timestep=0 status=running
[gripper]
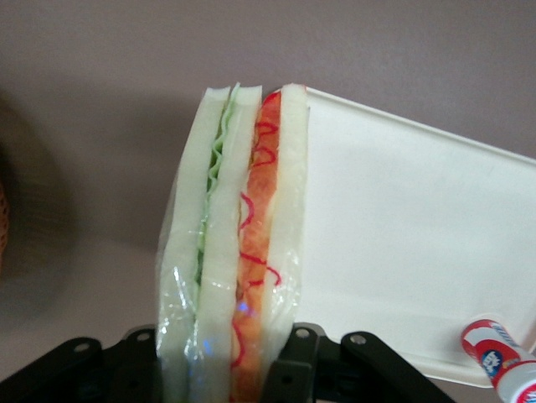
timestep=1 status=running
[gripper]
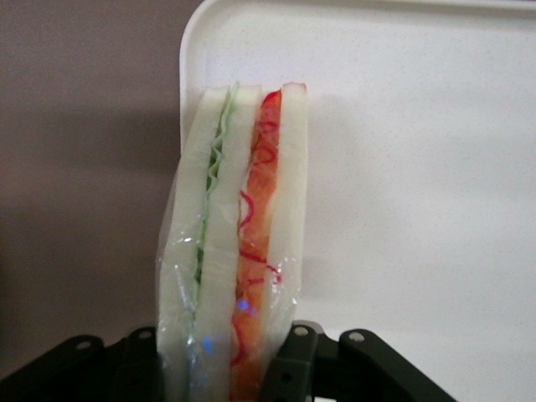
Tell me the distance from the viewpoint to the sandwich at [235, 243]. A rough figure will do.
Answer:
Its depth is about 11 cm.
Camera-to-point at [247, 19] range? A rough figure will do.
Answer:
It's roughly 16 cm from the lens.
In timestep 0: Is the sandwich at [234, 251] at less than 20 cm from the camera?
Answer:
yes
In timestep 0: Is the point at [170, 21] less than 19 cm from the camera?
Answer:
no
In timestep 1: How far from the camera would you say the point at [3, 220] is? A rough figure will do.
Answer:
Maybe 21 cm.
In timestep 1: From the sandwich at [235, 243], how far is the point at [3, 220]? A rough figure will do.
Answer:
About 19 cm, straight-line.
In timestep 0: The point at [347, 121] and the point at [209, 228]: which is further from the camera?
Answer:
I'd go with the point at [347, 121].
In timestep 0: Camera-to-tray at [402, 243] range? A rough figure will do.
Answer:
It's roughly 34 cm from the lens.
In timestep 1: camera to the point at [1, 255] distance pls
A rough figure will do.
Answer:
21 cm or so.
